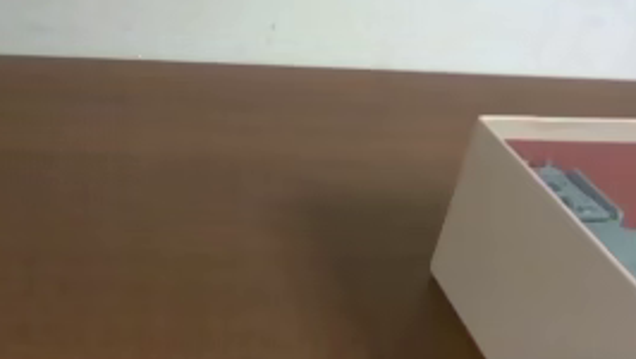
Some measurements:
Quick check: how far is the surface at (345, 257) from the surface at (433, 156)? It comes to 0.140 m.
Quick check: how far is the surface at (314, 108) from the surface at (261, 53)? It comes to 0.077 m.
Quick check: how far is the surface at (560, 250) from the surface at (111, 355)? It comes to 0.191 m.
